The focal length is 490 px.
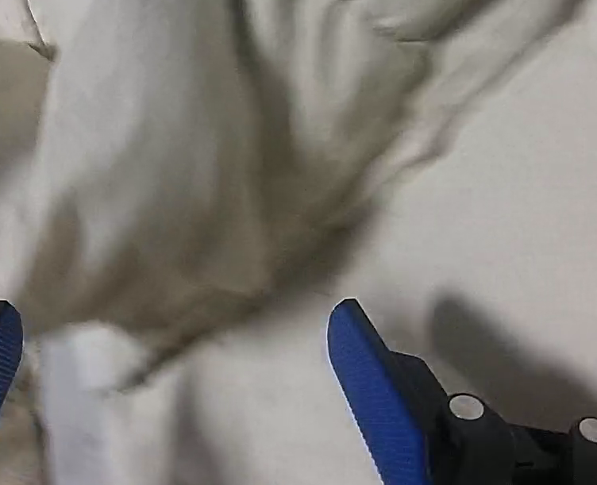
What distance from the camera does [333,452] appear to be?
217 mm

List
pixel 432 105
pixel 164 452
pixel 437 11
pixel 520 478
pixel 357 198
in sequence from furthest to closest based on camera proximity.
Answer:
1. pixel 164 452
2. pixel 357 198
3. pixel 432 105
4. pixel 437 11
5. pixel 520 478

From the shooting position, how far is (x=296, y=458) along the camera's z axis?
23.5 cm

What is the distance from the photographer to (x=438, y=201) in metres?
0.18

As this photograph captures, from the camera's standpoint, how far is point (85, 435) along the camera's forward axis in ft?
1.79

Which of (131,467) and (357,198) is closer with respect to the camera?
(357,198)

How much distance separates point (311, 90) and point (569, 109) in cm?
9.1

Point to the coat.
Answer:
(180, 113)

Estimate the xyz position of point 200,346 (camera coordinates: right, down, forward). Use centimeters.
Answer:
(-6.2, 6.9, 31.3)

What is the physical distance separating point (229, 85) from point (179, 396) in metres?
0.23

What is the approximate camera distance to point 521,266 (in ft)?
0.48

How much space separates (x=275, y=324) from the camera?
0.857 ft

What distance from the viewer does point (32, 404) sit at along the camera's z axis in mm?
729

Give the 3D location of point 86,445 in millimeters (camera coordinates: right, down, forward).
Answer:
(-248, 264, 536)

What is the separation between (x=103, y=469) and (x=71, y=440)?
0.428 ft

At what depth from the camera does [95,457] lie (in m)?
0.52

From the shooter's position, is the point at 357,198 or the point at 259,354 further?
the point at 259,354

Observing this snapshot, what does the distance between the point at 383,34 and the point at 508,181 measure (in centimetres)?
6.4
